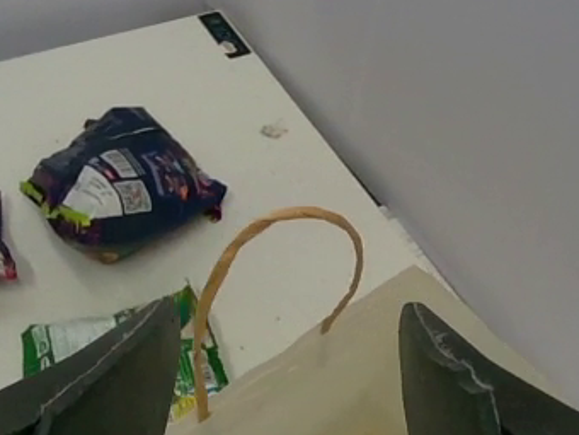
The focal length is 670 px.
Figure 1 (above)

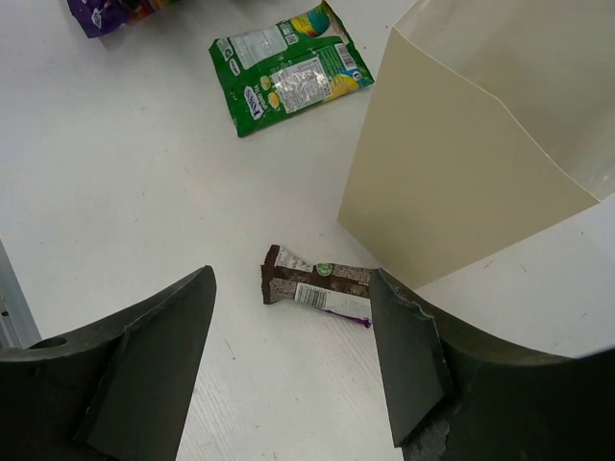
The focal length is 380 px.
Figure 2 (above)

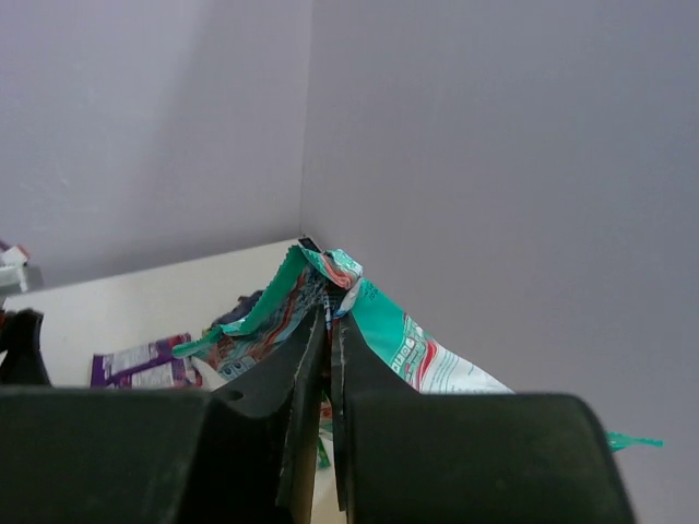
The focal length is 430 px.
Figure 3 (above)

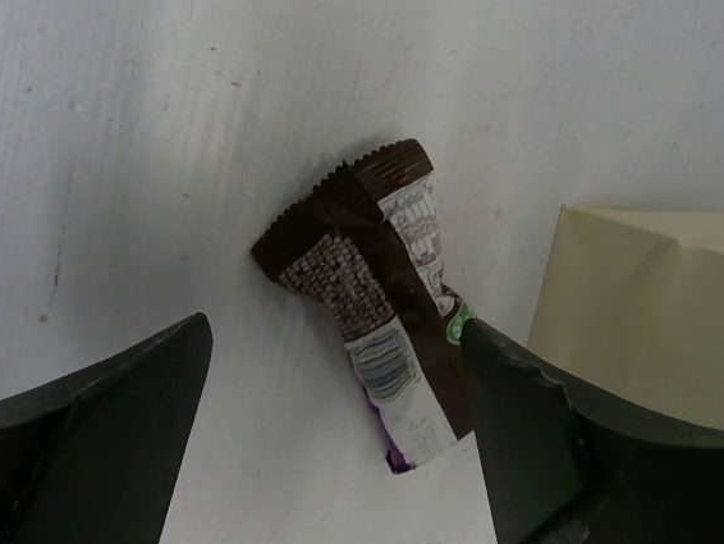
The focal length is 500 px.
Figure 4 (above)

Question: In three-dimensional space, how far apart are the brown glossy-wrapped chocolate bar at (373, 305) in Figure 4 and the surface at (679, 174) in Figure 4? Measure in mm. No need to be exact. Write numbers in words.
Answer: one hundred seventy-one millimetres

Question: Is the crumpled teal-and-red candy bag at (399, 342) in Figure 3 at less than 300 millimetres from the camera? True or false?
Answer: true

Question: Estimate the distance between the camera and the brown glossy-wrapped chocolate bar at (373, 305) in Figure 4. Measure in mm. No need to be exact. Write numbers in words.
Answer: one hundred forty-six millimetres

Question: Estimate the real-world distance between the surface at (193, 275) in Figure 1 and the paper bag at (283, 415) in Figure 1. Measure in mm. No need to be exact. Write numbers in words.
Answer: three hundred seven millimetres

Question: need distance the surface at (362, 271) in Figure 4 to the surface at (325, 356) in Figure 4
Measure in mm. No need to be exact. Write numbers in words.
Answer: forty-eight millimetres

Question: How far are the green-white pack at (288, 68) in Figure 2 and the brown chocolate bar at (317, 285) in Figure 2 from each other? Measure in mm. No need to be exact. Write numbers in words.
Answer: two hundred fifty-seven millimetres

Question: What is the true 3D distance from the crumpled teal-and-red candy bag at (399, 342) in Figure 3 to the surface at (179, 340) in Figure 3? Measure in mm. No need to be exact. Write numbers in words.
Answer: six hundred eighty-three millimetres

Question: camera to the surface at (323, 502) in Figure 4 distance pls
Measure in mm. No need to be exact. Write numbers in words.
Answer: one hundred ninety-nine millimetres

